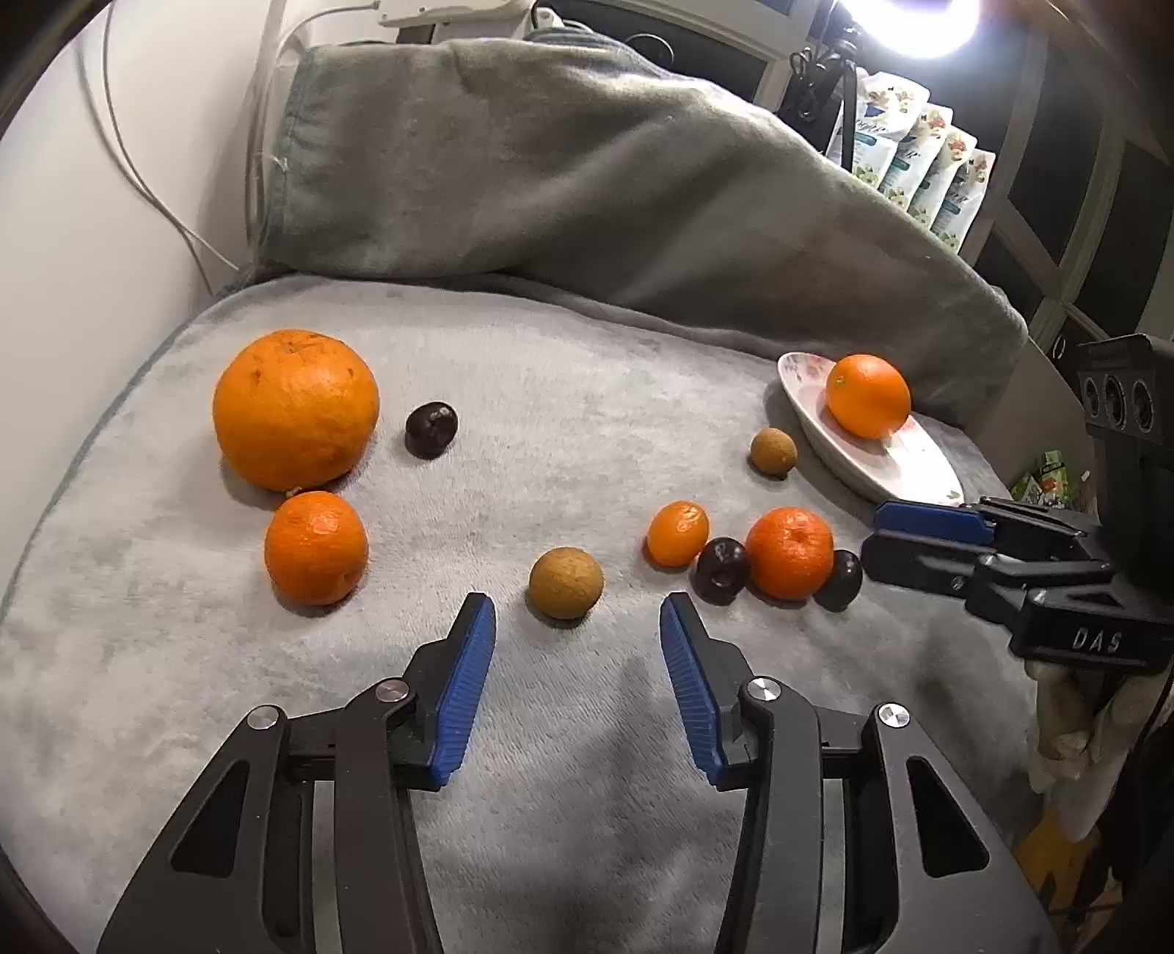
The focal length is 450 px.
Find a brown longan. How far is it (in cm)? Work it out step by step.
Position in the image: (566, 581)
Edges: (541, 617), (587, 553)
Size in the image = sqrt((587 - 541)**2 + (617 - 553)**2) = 79 px
Physical size ~ 2.7 cm
Distance = focal length * physical size / size in the image = 450 * 2.7 / 79 = 15.4 cm
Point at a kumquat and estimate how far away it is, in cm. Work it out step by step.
Position in the image: (679, 533)
Edges: (662, 565), (693, 503)
Size in the image = sqrt((693 - 662)**2 + (565 - 503)**2) = 69 px
Physical size ~ 2.9 cm
Distance = focal length * physical size / size in the image = 450 * 2.9 / 69 = 18.9 cm
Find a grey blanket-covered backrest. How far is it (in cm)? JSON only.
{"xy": [587, 183], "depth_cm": 25.6}
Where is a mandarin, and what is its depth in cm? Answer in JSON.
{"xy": [314, 547], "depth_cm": 11.6}
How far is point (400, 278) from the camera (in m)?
0.298
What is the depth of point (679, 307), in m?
0.348
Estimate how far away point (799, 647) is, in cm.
16.4
